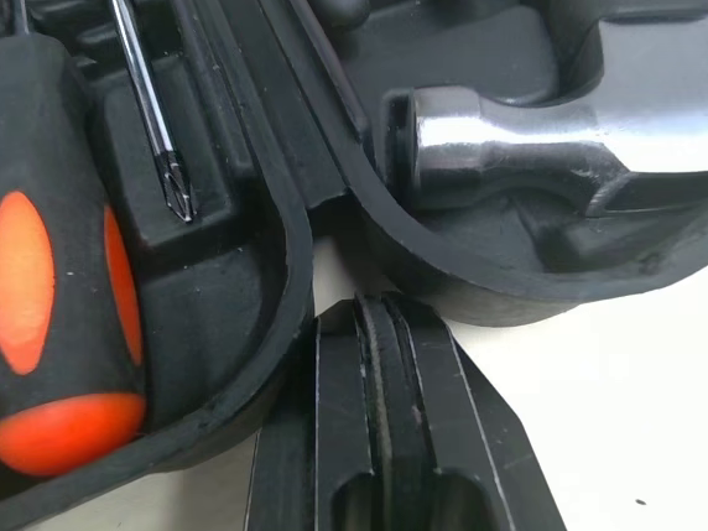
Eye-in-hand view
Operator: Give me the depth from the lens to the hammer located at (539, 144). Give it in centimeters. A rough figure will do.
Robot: It's roughly 8 cm from the lens.
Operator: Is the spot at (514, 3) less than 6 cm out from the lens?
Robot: No
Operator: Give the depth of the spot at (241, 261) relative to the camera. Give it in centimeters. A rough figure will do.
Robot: Approximately 10 cm.
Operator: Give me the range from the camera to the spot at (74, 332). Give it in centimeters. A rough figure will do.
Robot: Around 7 cm.
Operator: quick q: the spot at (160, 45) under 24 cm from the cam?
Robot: Yes
